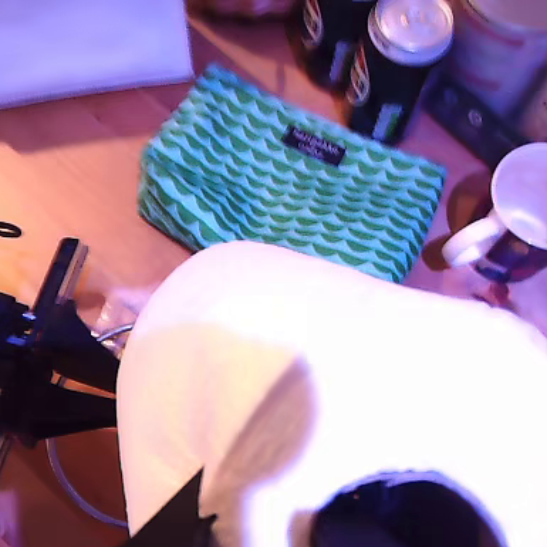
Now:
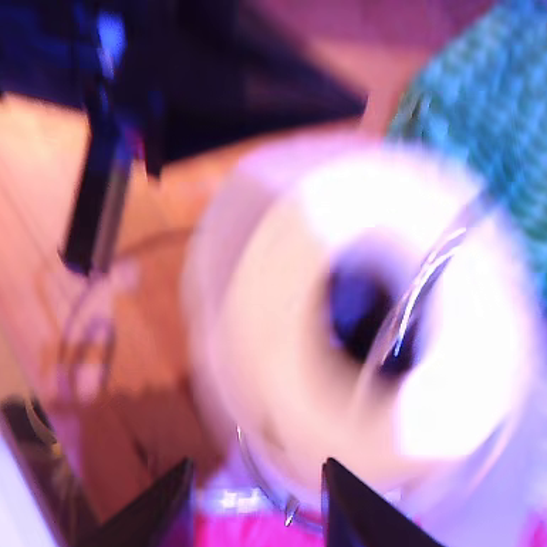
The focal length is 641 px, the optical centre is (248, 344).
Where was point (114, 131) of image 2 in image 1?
moved
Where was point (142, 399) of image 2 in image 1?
out of view
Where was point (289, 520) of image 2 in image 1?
hidden
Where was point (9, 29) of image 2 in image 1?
moved
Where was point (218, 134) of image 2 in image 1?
moved
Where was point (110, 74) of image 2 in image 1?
moved
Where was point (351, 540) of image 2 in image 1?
on the gripper
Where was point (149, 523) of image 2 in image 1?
on the gripper
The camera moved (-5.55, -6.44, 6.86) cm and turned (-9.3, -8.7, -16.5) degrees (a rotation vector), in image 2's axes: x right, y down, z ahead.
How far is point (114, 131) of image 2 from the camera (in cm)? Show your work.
Same point in image 1: it moved, so can't triangulate
Estimated depth ≈ 22.8 cm
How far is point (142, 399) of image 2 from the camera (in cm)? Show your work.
Same point in image 1: out of view, so can't triangulate
Estimated depth ≈ 42.4 cm
